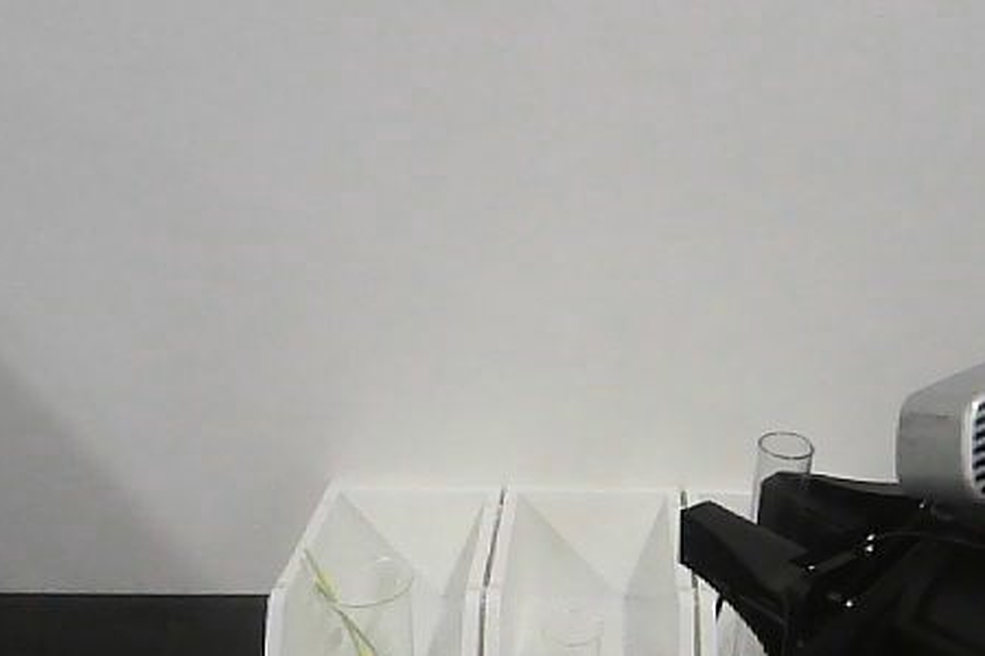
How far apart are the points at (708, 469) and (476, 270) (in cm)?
26.3
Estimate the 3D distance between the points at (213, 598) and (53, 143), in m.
0.413
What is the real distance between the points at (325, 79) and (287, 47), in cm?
3.5
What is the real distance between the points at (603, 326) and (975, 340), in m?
0.312
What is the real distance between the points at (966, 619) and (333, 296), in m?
0.712
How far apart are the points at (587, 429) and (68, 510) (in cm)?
47.8
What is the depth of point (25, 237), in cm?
87.6
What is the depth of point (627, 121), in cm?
83.0
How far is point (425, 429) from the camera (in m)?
0.937
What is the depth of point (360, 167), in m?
0.847
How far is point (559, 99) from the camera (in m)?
0.823
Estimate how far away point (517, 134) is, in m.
0.834
